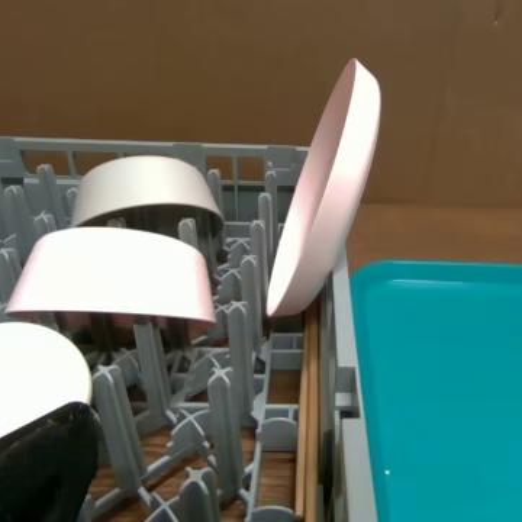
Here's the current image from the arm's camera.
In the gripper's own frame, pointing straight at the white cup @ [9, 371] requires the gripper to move down.
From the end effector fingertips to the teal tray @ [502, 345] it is 31.5 centimeters.
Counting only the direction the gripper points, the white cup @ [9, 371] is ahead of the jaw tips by 7.1 centimeters.
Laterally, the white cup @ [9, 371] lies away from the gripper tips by 12.0 centimeters to the left.
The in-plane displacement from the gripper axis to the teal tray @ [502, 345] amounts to 14.2 centimeters to the right and 15.2 centimeters down.
